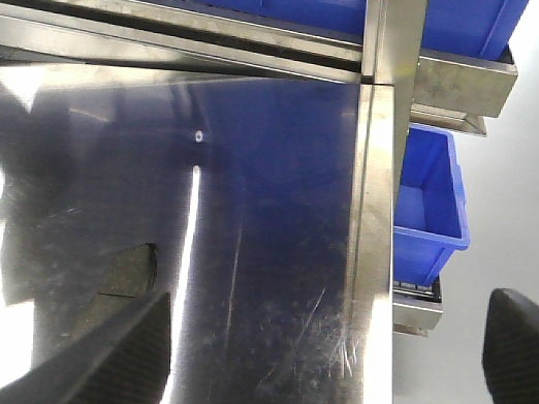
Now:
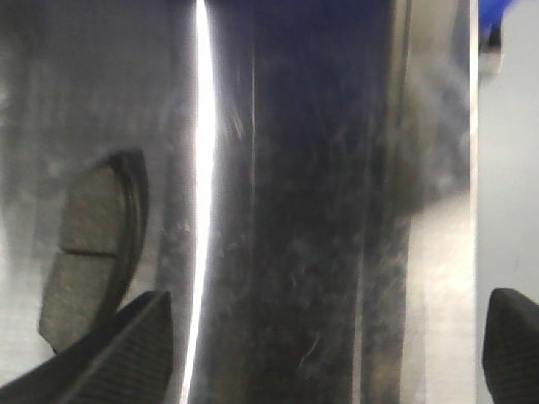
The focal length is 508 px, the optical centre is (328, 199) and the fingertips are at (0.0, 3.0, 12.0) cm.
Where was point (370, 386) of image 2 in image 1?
[311, 402]
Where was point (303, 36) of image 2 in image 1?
[286, 190]
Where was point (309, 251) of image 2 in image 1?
[275, 309]
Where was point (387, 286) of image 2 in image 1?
[329, 333]
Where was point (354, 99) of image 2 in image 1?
[316, 224]
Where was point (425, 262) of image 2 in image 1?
[357, 320]
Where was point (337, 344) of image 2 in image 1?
[288, 371]
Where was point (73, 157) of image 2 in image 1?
[119, 245]
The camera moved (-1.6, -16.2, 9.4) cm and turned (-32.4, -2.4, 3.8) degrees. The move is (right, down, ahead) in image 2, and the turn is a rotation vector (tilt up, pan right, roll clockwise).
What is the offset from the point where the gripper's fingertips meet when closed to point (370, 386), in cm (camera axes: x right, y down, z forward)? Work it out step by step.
In image 1: (311, 402)
Lens distortion: small
Corrected for the turn = (311, 402) rotated by (32.4, 2.4, -3.8) degrees = (337, 104)
Parallax in y = 104 - 386 = -282 px
Pixels from centre = 104 - 199 = -95 px
Depth = (focal length · move down - pixels from centre · move ahead) / parallax = (508 · (-16.2) - (-95) · 9.4) / (-282) = (-8229.6 - (-893)) / (-282) = -7336.6 / (-282) = 26.0 cm
Right of the camera = (x - centre x) · depth / focal length = (370 - 328) · 26.0 / 508 = 2.1 cm
Down from the camera = (y - centre y) · depth / focal length = (386 - 199) · 26.0 / 508 = 9.6 cm
Offset = (right, down, depth) - fingertips = (2.1, 9.6, 26.0) - (0.0, 3.0, 12.0) = (2.1, 6.6, 14.0) cm
Would closing now pinch that exact spot? no
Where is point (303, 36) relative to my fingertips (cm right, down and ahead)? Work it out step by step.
In image 1: (286, 190)
Lens distortion: small
Corrected for the turn = (286, 190) rotated by (32.4, 2.4, -3.8) degrees = (290, -132)
Parallax in y = -132 - 36 = -168 px
Pixels from centre = -132 - 199 = -331 px
Depth = (focal length · move down - pixels from centre · move ahead) / parallax = (508 · (-16.2) - (-331) · 9.4) / (-168) = (-8229.6 - (-3111.4)) / (-168) = -5118.2 / (-168) = 30.5 cm
Right of the camera = (x - centre x) · depth / focal length = (303 - 328) · 30.5 / 508 = -1.5 cm
Down from the camera = (y - centre y) · depth / focal length = (36 - 199) · 30.5 / 508 = -9.8 cm
Offset = (right, down, depth) - fingertips = (-1.5, -9.8, 30.5) - (0.0, 3.0, 12.0) = (-1.5, -12.8, 18.5) cm
Would closing now pinch that exact spot? no
